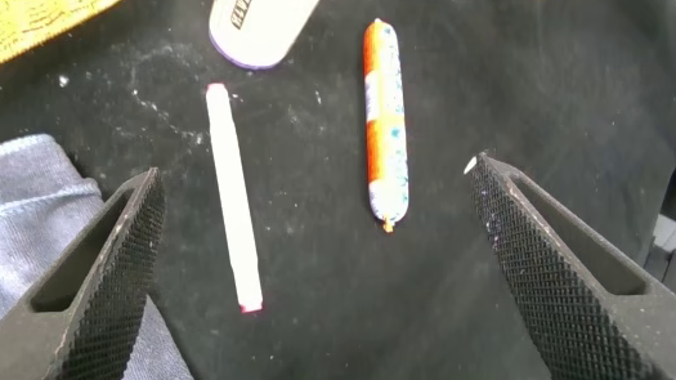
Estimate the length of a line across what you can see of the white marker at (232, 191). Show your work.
Actual span ≈ 15.5 cm
Endpoints: (215, 84), (251, 311)
Apparent span = √((251 − 215)² + (311 − 84)²) = 230 px
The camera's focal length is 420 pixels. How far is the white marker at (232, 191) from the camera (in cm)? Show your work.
Depth = focal length × actual span ÷ apparent span = 420 × 15.5 ÷ 230 = 28.3 cm
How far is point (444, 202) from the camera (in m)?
0.337
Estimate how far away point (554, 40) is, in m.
0.450
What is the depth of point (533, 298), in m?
0.091
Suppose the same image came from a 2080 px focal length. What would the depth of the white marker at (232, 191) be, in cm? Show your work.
Depth = focal length × actual span ÷ apparent span = 2080 × 15.5 ÷ 230 = 140.2 cm
